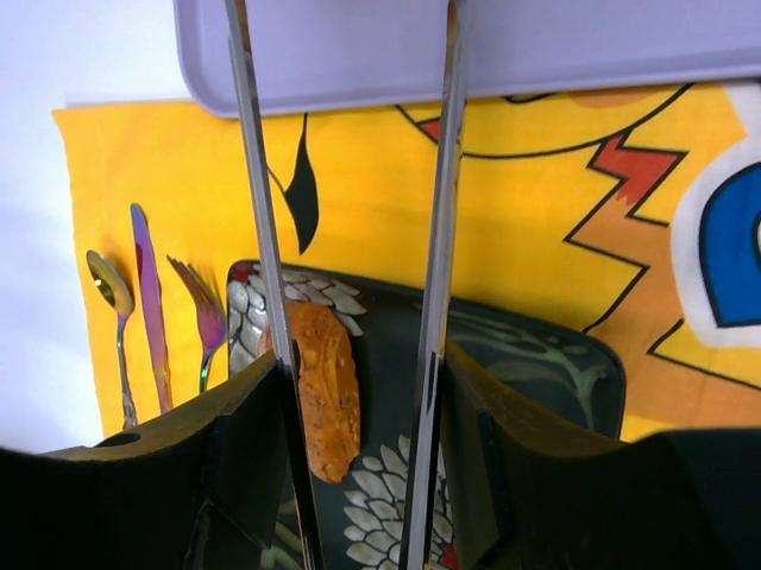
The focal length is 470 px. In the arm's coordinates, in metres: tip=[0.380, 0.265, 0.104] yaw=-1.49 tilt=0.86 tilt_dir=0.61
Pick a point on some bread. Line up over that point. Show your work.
Bread: pixel (328, 388)
Going straight down, the gripper lands at: (450, 309)
Gap right in the picture ≈ -0.052 m
Gap up in the picture ≈ -0.039 m
Picture right, in the arm's axes = (cos(yaw), sin(yaw)) = (cos(-1.49), sin(-1.49)) = (0.081, -0.997)
Picture up, in the arm's axes = (-sin(yaw), cos(yaw)) = (0.997, 0.081)
Move = gap right × picture right + gap up × picture up = -0.052 × (0.081, -0.997) + (-0.039) × (0.997, 0.081) = (-0.043, 0.049) m
New position = tip + move = (0.380, 0.265) + (-0.043, 0.049) = (0.337, 0.314) m
Distance to move = √((-0.043)² + 0.049²) = 0.065 m
Already lined up (within 0.02 m)? 0.065 ≥ 0.02, so no
